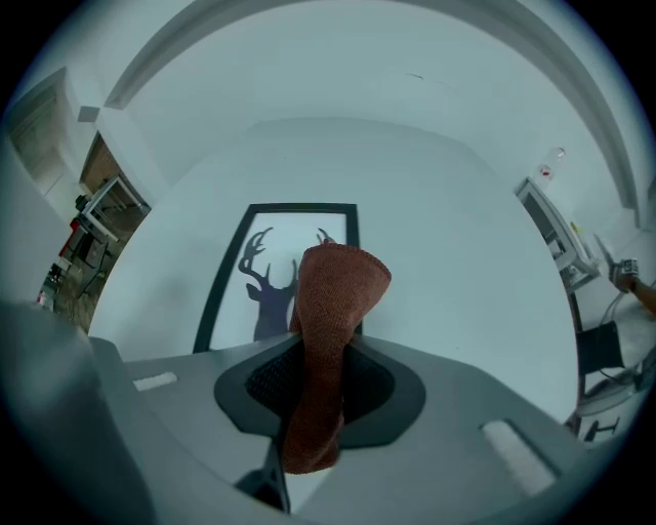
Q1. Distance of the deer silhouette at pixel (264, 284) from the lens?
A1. ~14.4 centimeters.

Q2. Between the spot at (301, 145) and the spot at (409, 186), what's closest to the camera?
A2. The spot at (409, 186).

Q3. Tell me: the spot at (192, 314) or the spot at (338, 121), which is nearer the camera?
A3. The spot at (192, 314).

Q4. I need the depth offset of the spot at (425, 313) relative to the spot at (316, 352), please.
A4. ~4.6 centimeters.

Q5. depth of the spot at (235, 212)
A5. ~20.7 centimeters.

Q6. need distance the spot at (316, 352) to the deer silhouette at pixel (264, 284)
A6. ~8.7 centimeters.

